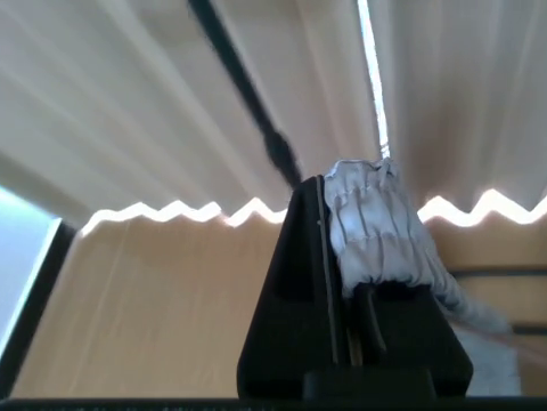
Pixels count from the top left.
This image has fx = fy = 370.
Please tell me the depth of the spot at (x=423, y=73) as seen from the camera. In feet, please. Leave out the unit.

2.3

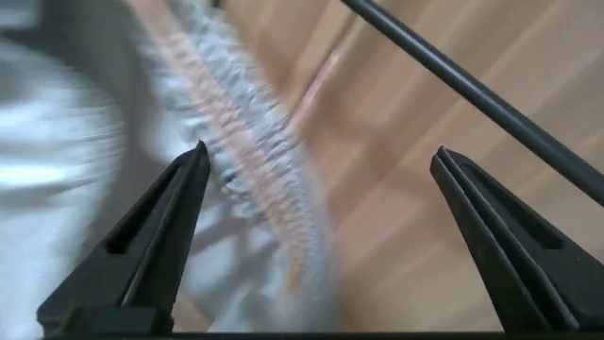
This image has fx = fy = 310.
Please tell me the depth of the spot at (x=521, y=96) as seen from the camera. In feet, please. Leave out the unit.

1.7

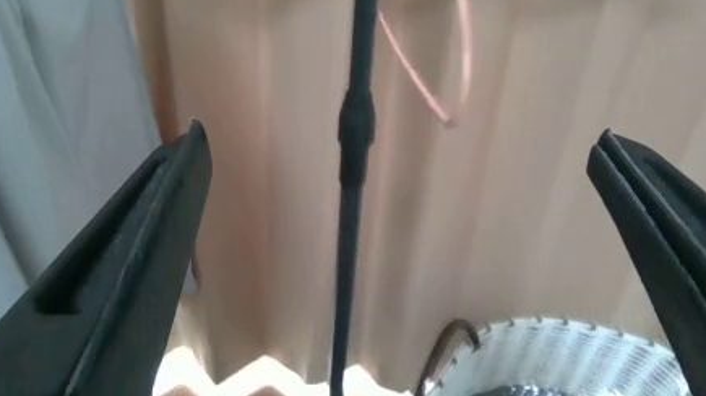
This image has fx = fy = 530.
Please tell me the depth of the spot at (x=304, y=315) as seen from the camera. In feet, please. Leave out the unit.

3.7

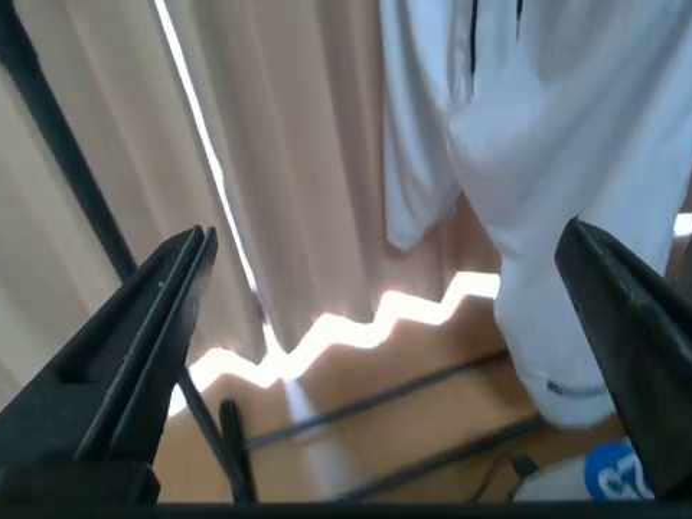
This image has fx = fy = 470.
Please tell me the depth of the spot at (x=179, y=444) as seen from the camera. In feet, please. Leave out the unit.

3.0

